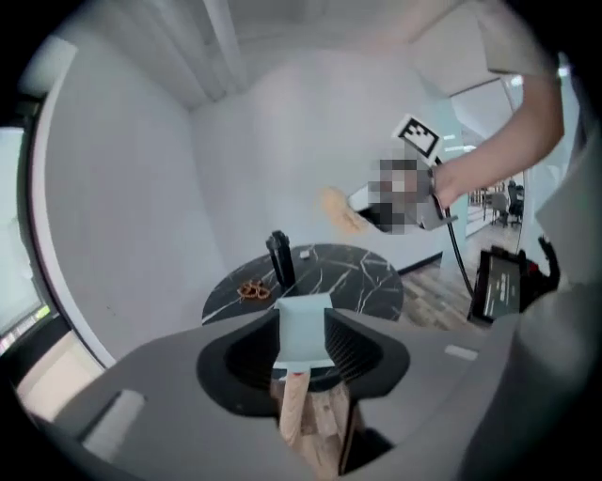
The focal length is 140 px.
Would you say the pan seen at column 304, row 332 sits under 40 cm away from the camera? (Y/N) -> Y.
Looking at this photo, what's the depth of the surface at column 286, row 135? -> 94.9 cm.
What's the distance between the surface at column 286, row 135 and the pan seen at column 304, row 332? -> 122.0 cm.
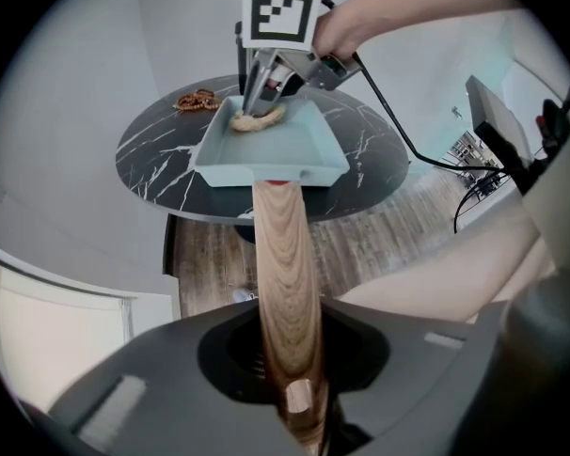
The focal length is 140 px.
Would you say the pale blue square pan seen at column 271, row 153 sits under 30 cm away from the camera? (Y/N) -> Y.
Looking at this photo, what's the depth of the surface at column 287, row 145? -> 18.8 cm.
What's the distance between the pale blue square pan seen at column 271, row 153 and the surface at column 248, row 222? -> 10.2 cm.
